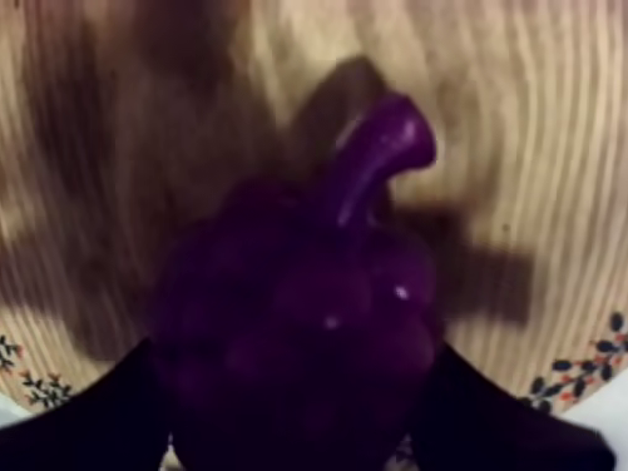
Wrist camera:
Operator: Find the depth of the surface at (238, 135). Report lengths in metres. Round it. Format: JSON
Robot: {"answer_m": 0.11}
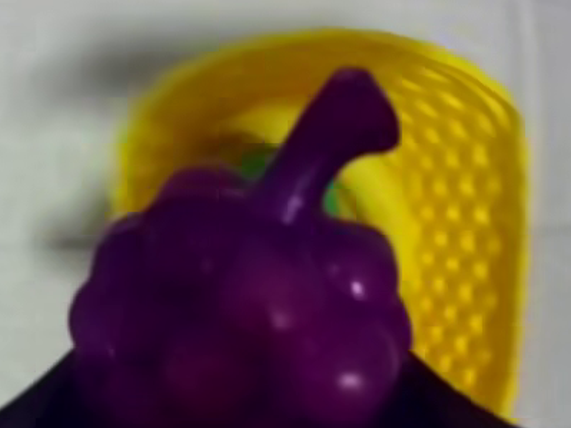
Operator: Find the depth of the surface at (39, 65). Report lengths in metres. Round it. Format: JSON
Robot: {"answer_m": 0.30}
